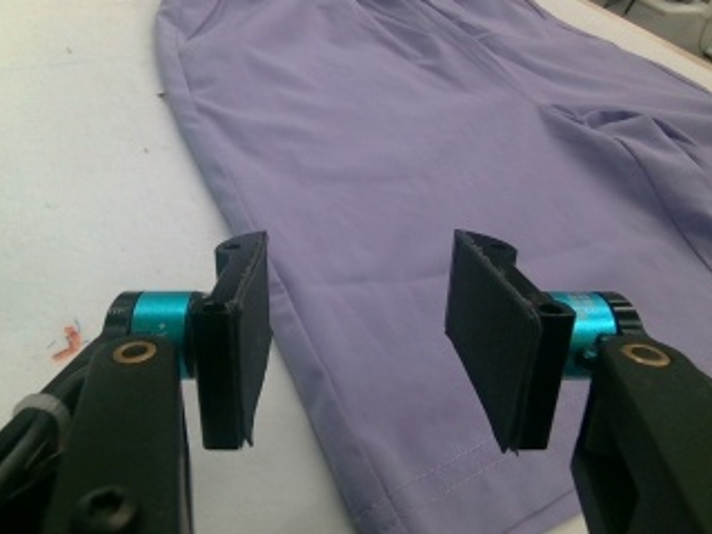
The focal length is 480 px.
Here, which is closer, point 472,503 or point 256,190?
point 472,503

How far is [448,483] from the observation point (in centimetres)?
13.8

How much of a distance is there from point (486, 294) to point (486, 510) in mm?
76

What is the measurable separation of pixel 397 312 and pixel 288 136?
0.344 ft

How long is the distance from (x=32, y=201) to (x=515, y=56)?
34.3 centimetres

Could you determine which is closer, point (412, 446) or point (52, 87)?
point (412, 446)

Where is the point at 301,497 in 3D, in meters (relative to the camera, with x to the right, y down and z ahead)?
(-0.014, 0.060, 0.125)

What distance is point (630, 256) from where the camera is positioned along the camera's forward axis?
236 mm

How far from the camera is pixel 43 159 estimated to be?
17.6cm

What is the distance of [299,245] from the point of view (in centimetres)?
18.2

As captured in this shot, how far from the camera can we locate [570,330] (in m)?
0.077

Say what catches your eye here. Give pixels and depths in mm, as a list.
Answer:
- shorts [426,201]: 222 mm

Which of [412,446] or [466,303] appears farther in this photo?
[412,446]

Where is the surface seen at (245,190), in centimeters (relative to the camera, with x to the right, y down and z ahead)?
(-4.5, -3.1, 19.5)

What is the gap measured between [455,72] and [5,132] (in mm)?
262

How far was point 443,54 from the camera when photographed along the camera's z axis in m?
0.341

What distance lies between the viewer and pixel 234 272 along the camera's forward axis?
0.282 ft

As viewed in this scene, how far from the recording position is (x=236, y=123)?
223mm
